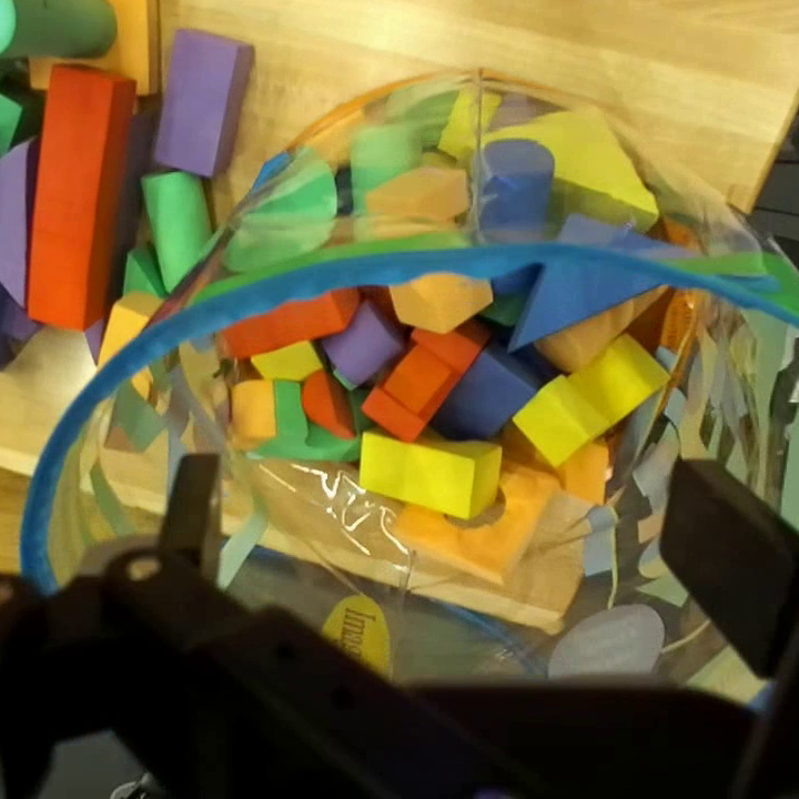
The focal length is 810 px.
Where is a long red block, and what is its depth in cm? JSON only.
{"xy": [82, 200], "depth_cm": 46.5}
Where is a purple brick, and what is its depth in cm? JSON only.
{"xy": [204, 102], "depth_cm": 47.0}
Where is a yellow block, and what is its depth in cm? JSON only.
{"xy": [430, 476], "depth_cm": 47.8}
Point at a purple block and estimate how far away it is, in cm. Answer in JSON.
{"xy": [364, 343], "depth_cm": 46.5}
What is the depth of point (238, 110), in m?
0.492
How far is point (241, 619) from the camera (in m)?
0.096
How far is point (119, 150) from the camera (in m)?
0.469
